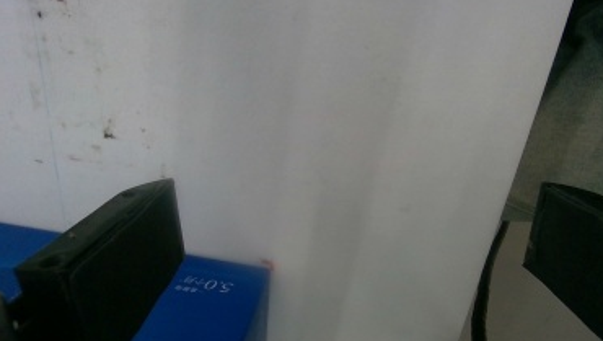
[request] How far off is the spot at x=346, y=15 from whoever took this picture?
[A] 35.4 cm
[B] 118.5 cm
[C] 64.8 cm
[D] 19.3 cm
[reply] [D]
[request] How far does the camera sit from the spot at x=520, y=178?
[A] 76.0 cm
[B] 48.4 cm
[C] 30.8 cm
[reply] [C]
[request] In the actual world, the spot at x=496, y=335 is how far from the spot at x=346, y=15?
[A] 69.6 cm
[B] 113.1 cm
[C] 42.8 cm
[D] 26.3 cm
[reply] [B]
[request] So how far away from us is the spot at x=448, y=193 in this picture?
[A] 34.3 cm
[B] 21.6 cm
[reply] [B]
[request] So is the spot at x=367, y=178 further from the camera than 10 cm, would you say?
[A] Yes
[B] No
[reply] [A]
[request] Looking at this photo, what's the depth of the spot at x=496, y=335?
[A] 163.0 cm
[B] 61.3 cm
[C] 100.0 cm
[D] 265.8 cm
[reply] [C]
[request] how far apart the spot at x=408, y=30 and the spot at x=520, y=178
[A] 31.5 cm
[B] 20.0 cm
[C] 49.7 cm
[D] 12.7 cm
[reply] [B]
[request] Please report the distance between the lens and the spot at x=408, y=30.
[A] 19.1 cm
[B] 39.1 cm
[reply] [A]
